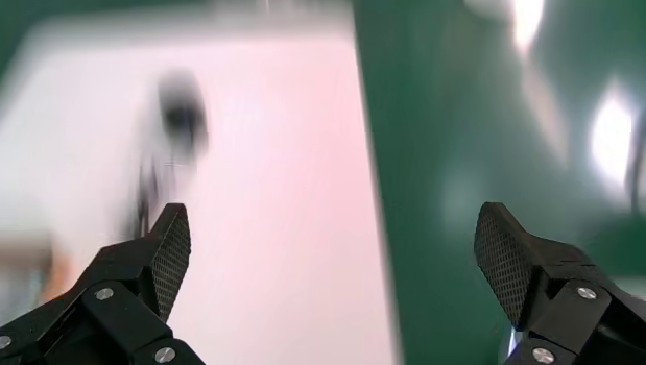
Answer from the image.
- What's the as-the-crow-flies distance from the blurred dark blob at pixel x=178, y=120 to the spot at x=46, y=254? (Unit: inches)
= 6.5
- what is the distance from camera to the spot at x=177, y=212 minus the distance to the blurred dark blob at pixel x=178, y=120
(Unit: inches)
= -10.7
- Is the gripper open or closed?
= The gripper is open, with its two fingers spread wide apart.
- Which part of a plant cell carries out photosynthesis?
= The chloroplast
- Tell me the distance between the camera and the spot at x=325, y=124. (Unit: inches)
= 16.1
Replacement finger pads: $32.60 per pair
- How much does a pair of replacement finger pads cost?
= A pair of replacement finger pads costs $32.60.
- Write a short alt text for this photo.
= A robot gripper's view of a blurry white surface beside a shiny green one.
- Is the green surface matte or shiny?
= It is shiny, with bright reflections of light showing on it.
